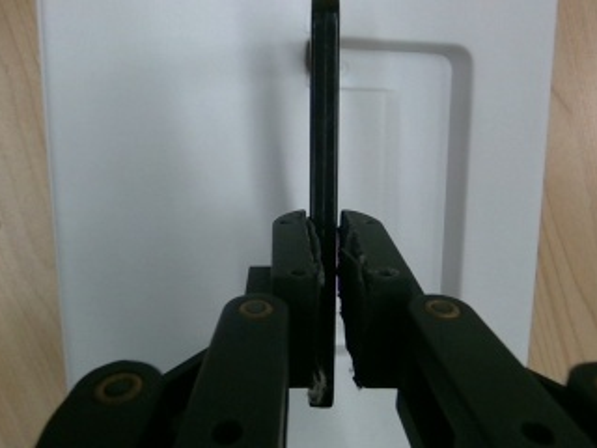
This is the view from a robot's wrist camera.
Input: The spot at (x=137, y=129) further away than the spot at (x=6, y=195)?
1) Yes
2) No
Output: 2
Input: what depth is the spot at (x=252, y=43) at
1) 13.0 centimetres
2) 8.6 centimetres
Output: 1
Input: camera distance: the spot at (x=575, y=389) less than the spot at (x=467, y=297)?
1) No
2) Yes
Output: 2
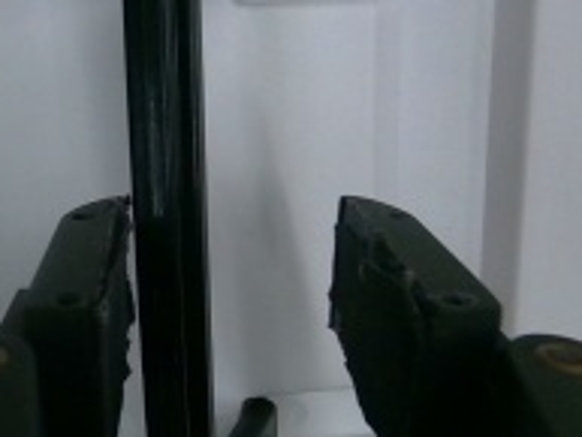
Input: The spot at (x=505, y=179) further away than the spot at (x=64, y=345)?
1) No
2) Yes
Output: 2
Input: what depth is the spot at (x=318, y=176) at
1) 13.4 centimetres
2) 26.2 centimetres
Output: 1
